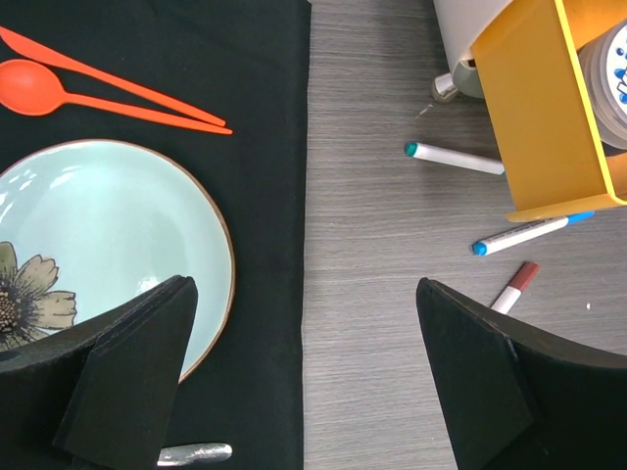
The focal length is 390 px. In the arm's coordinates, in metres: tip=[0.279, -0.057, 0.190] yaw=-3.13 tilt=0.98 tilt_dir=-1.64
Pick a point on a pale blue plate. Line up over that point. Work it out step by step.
Pale blue plate: at (103, 217)
Spot straight below the gripper: (282, 279)
Error right in the image ≈ -0.138 m
Error up in the image ≈ 0.049 m
Image right, in the arm's axes = (cos(yaw), sin(yaw)) = (cos(-3.13), sin(-3.13)) = (-1.000, -0.012)
Image up, in the arm's axes = (-sin(yaw), cos(yaw)) = (0.012, -1.000)
Move = error right * image right + error up * image up = -0.138 * (-1.000, -0.012) + 0.049 * (0.012, -1.000) = (0.139, -0.047) m
New position = tip + move = (0.279, -0.057) + (0.139, -0.047) = (0.418, -0.104) m
Length of the move = sqrt(0.139^2 + (-0.047)^2) = 0.147 m
Already lined up (within 0.02 m)? 0.147 >= 0.02, so no
